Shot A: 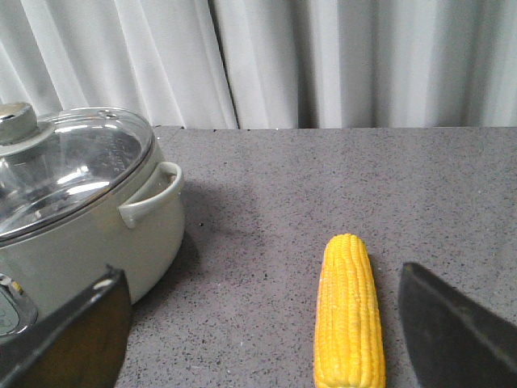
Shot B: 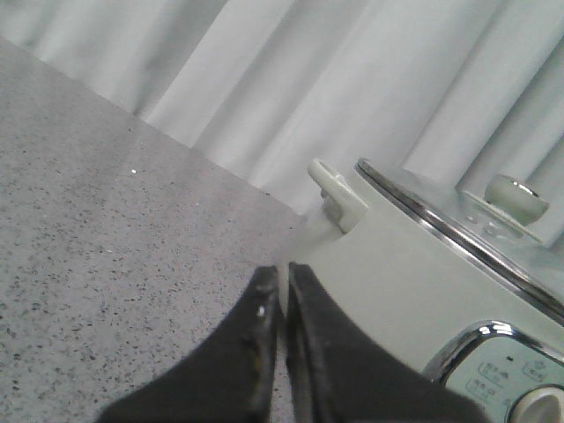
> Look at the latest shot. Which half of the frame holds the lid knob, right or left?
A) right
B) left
A
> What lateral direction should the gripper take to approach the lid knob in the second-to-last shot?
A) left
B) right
A
